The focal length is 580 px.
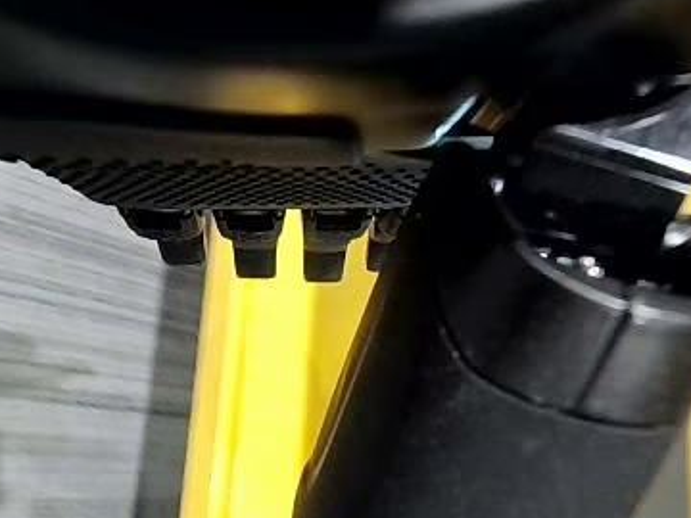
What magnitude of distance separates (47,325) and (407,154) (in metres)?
0.620

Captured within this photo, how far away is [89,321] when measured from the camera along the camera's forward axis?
2.067 feet

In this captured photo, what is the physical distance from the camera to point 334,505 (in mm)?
73

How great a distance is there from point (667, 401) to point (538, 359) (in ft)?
0.050

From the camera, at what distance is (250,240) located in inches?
6.09

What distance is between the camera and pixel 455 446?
0.066 metres

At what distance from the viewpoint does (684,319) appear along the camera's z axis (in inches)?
2.35

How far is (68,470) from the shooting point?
58.1 centimetres

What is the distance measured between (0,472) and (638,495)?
625 millimetres

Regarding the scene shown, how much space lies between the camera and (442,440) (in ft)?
0.216

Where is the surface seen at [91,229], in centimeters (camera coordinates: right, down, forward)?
(-28.9, -3.3, 65.1)

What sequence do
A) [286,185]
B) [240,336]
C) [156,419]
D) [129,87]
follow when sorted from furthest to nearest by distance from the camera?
[156,419]
[240,336]
[286,185]
[129,87]

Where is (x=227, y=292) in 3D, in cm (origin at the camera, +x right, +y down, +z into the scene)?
(-10.9, 3.2, 53.2)

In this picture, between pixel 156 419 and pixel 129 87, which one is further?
pixel 156 419

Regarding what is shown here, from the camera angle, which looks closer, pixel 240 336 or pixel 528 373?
pixel 528 373

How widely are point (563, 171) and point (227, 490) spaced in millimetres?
484

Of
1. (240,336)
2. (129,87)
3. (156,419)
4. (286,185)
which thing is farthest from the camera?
(156,419)

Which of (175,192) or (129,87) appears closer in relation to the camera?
(129,87)

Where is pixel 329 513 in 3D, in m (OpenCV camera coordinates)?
(-0.002, 0.034, 0.074)

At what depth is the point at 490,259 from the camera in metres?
0.061

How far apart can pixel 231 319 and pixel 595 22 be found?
1.618 feet

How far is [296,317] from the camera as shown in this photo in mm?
571

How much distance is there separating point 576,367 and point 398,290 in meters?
0.021
